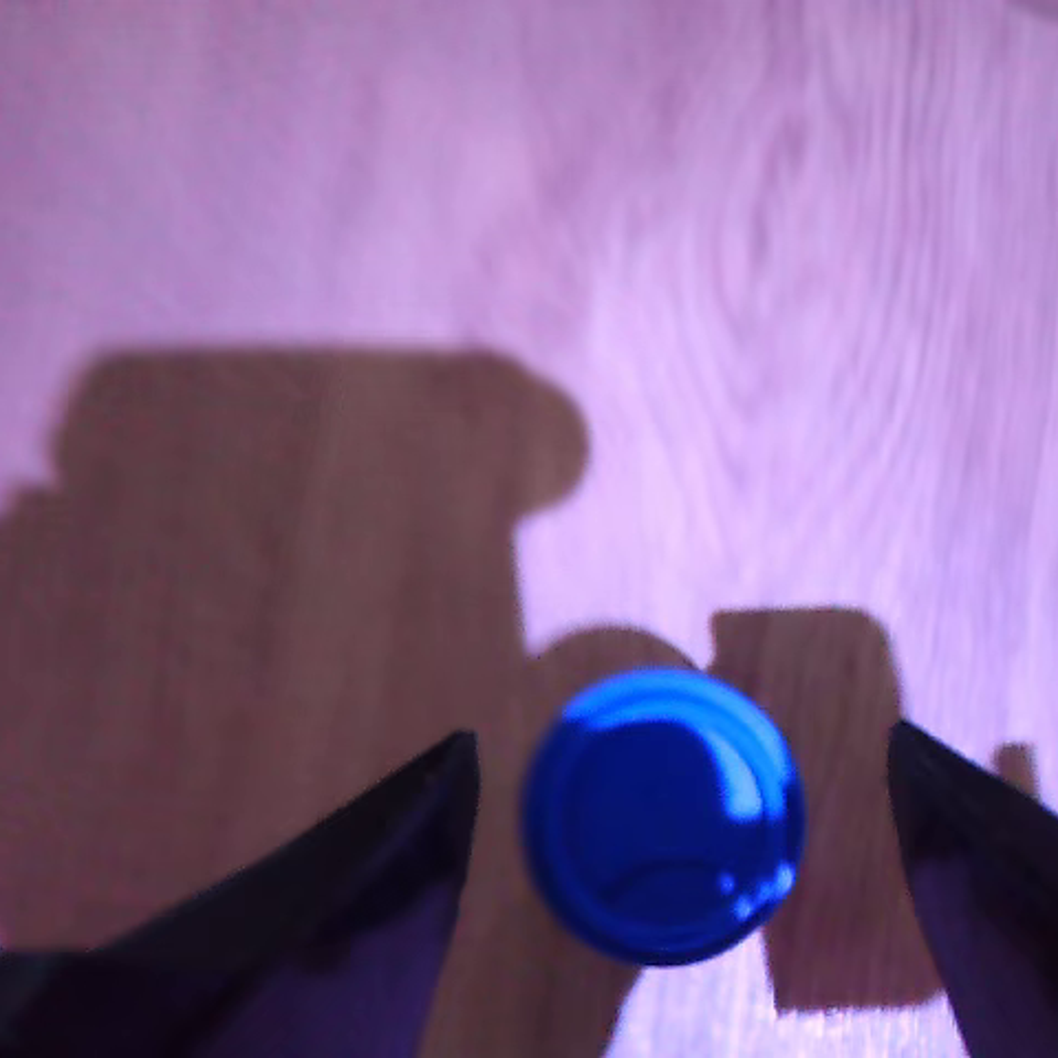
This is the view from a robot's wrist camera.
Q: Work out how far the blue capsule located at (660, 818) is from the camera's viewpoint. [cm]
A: 12.6 cm
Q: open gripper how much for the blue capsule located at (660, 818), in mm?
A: 37 mm
